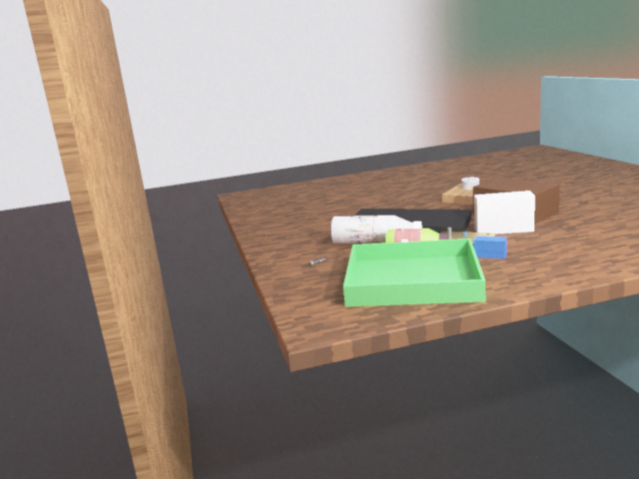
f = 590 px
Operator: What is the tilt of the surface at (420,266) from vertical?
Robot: 90°
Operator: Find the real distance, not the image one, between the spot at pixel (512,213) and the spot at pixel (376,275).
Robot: 33.1 cm
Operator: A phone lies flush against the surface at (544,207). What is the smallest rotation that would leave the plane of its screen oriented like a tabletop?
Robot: 90°
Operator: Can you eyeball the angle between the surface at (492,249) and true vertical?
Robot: 0°
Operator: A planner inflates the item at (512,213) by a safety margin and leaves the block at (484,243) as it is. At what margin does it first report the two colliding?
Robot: 9.8 cm
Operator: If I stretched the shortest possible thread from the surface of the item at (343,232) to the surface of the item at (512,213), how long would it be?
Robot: 11.1 cm
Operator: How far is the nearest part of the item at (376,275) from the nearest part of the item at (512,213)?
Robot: 11.9 cm
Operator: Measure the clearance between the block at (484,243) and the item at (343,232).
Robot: 11.5 cm
